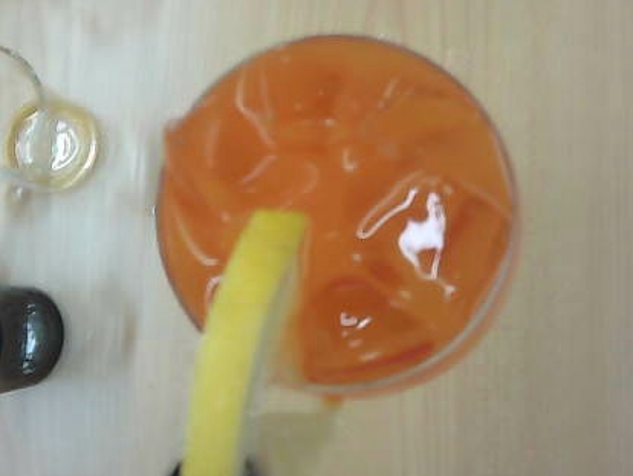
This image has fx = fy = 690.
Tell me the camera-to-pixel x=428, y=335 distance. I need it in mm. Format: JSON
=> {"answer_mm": 115}
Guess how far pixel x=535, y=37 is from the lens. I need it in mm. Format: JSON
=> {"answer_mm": 320}
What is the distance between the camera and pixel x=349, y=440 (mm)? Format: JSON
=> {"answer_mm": 315}
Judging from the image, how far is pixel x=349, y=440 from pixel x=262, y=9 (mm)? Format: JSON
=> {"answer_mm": 208}
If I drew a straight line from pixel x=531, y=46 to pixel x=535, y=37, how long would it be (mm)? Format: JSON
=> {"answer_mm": 5}
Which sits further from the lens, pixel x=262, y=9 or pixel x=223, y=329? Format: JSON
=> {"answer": "pixel x=262, y=9"}
